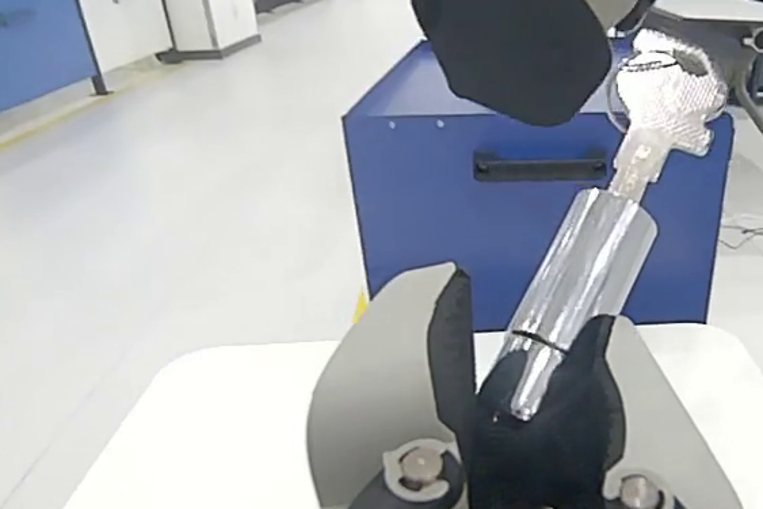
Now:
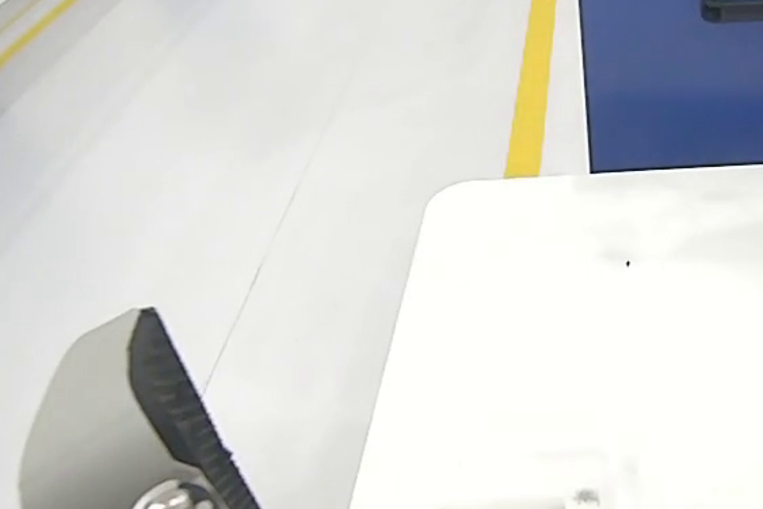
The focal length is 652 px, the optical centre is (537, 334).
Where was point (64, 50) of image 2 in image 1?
out of view
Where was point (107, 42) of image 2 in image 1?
out of view
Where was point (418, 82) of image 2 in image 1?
[258, 282]
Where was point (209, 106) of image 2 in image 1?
[22, 299]
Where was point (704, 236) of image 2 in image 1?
hidden
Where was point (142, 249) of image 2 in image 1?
out of view
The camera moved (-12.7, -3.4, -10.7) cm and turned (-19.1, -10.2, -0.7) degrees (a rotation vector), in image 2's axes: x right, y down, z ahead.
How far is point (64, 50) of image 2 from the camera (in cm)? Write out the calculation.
Same point in image 1: out of view, so can't triangulate
Depth by eye ≈ 273.0 cm
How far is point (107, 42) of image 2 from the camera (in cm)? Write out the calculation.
Same point in image 1: out of view, so can't triangulate
Depth by eye ≈ 271.5 cm
